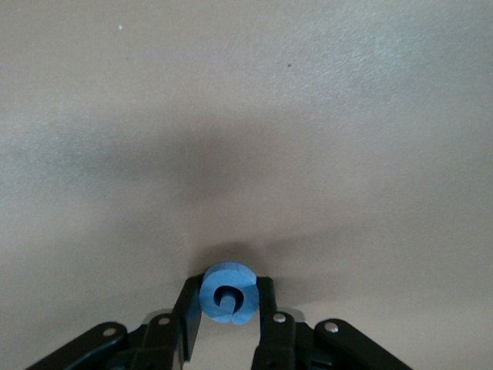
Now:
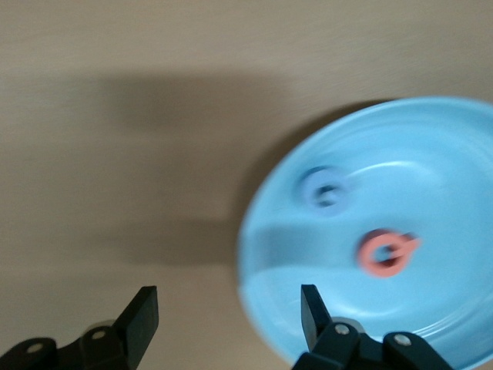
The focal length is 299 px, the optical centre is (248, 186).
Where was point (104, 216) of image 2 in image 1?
[404, 130]
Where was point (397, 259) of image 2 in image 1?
out of view
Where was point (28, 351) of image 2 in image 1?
on the gripper
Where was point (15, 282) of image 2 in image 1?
[276, 268]
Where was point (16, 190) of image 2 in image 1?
[276, 121]
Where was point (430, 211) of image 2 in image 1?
out of view
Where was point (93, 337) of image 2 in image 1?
on the gripper
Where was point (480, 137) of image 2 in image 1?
out of view
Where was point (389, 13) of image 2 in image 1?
out of view
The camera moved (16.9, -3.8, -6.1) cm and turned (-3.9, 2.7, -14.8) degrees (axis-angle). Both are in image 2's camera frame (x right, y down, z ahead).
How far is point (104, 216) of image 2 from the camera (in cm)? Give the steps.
Same point in image 1: (404, 130)
Lens distortion: small
Corrected for the turn = (404, 130) rotated by (3.9, -2.7, 14.8) degrees = (400, 150)
Parallax in x = 400 − 104 = 296 px
Pixels from centre = 400 − 248 = 152 px
Depth = (focal length × move right − pixels from centre × move ahead) ÷ parallax = (299 × 16.9 − 152 × (-6.1)) ÷ 296 = (5053.1 − (-927.2)) ÷ 296 = 5980.3 ÷ 296 = 20.2 cm
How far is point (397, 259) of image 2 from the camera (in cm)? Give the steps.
Same point in image 1: out of view, so can't triangulate
Depth by eye ≈ 19.8 cm
